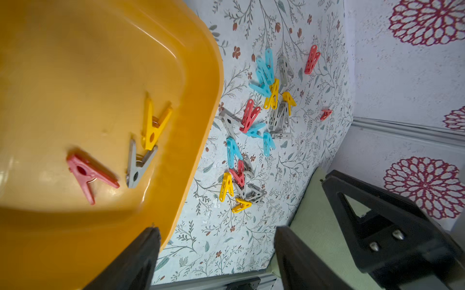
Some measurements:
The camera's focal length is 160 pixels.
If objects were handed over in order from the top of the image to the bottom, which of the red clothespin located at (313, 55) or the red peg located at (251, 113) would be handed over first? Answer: the red clothespin
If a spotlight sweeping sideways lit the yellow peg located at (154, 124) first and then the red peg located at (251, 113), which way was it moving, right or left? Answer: right
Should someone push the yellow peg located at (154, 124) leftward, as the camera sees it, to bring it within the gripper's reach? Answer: no
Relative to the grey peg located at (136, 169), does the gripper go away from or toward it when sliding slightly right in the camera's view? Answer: away from
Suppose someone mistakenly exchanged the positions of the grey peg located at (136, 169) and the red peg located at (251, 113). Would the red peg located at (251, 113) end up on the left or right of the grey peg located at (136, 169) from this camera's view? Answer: left
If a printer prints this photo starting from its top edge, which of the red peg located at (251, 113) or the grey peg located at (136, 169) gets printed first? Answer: the red peg
